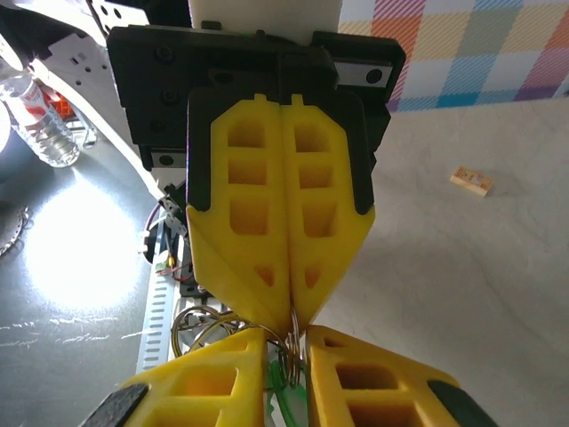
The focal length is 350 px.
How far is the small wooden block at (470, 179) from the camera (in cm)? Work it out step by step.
Actual size: about 5.9 cm
Edge pixels: (455, 172), (489, 188)
Size in the image = sqrt((489 - 455)^2 + (188 - 172)^2) = 38 px
Distance = focal length * actual size / size in the image = 350 * 5.9 / 38 = 54.3 cm
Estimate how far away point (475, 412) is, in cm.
5.5
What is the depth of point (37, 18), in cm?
32.4
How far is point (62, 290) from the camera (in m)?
0.521
